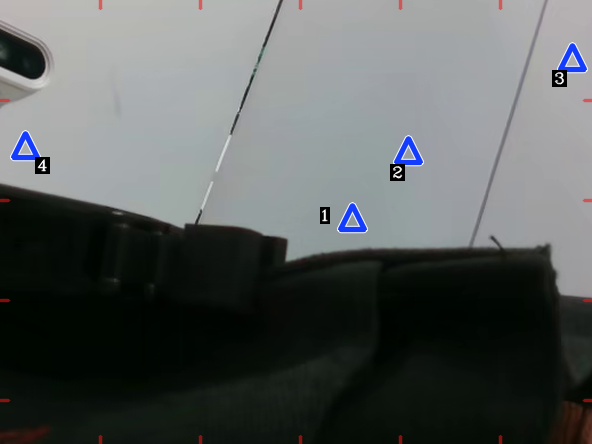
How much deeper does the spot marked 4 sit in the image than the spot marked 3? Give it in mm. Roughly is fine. around 134 millimetres
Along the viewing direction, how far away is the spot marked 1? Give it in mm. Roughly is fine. around 721 millimetres
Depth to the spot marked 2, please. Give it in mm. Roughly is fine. around 706 millimetres
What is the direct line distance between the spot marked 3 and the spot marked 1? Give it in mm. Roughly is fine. around 253 millimetres
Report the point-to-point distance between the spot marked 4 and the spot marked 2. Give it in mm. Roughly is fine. around 417 millimetres
